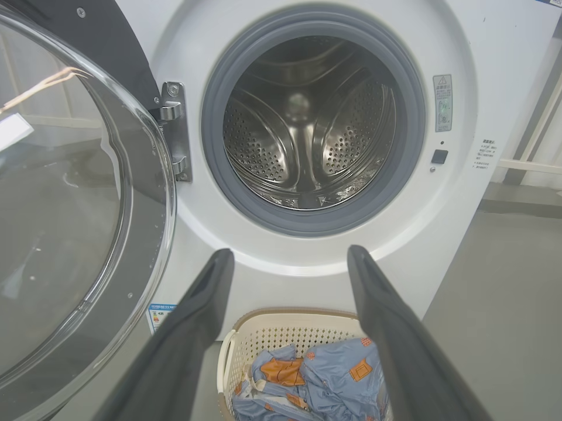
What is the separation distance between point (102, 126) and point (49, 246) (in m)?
0.12

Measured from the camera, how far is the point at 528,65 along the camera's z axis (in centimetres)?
35.7

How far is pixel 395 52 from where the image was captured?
14.22 inches

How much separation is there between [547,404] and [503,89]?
2.019 feet

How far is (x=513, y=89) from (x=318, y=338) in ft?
1.77

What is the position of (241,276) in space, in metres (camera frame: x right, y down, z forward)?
(-0.069, 0.117, 0.521)

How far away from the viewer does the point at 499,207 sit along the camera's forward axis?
1266mm

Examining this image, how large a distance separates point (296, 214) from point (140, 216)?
274 mm

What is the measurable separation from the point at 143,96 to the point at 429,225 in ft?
1.52

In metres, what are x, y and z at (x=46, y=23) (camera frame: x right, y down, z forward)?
(-0.168, -0.135, 0.202)

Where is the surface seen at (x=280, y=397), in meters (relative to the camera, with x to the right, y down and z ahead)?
(0.000, 0.317, 0.490)

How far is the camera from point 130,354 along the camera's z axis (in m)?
0.57

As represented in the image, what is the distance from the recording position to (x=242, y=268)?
1.679ft

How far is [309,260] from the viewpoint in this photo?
0.53m

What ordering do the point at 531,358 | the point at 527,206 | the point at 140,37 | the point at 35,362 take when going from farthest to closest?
the point at 527,206 > the point at 531,358 > the point at 140,37 > the point at 35,362

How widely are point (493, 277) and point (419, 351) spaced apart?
105.2cm

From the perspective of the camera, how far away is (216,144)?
41.6 centimetres

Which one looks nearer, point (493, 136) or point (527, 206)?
point (493, 136)

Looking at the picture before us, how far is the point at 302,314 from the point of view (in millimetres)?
559

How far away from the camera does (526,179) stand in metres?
1.34

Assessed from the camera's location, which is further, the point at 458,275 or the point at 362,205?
the point at 458,275

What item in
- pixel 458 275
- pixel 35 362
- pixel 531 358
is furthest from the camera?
pixel 458 275

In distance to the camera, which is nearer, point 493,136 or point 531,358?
point 493,136
